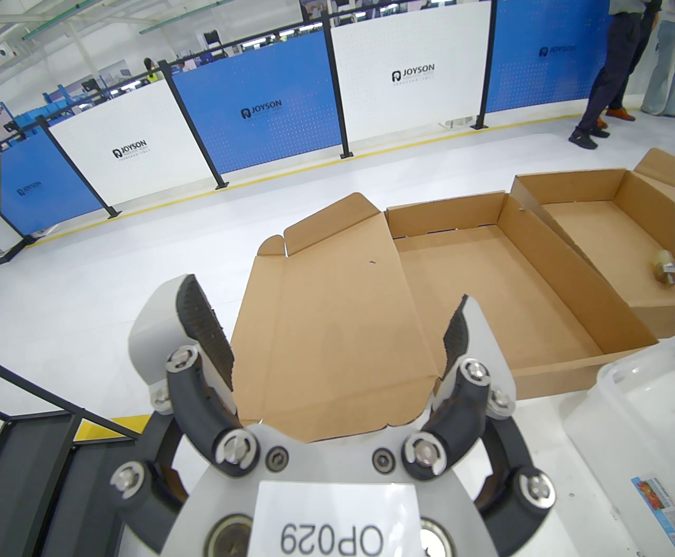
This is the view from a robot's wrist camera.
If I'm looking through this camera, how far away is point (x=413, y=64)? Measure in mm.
2176 mm
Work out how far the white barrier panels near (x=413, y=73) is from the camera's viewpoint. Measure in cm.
222.8 cm
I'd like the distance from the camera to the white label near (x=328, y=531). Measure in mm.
45 mm
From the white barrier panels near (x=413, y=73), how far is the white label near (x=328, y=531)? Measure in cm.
305.7 cm
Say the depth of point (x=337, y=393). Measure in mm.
262 mm
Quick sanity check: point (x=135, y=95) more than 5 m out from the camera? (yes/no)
no
